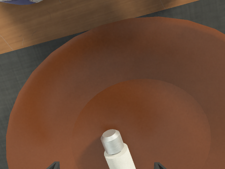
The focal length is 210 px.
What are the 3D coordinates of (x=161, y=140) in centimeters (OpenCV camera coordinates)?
(3.5, 4.1, 15.5)

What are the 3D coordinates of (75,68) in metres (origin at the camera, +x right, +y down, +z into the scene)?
(-0.022, -0.010, 0.127)

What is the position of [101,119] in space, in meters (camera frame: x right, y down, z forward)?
(-0.008, 0.025, 0.150)

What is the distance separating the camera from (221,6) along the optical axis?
134mm

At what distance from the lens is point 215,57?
0.125 meters

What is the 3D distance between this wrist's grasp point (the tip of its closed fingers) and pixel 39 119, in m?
0.053

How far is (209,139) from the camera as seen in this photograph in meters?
0.156

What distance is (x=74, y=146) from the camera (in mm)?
156

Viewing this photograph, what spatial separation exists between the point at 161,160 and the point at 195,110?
0.046 meters

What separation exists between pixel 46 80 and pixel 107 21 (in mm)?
54

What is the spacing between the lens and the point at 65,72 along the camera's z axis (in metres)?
0.127

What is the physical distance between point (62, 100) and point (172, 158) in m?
0.092

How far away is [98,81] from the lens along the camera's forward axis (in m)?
0.138

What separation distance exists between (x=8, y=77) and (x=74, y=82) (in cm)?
4.9

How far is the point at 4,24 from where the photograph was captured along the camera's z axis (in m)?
0.137

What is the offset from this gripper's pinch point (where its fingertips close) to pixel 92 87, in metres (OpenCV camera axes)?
(-0.009, -0.051, 0.004)

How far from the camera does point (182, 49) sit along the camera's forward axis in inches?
4.93

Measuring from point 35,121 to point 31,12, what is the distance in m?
0.070

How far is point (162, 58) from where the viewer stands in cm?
13.1
